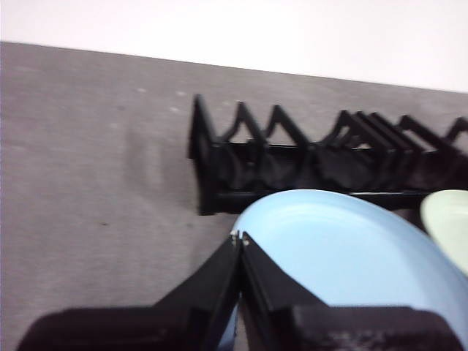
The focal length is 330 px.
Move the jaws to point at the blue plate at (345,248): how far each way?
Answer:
Move 10.1 centimetres to the right and 10.4 centimetres down to align with the blue plate.
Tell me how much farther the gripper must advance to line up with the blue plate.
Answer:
Around 15.9 centimetres forward.
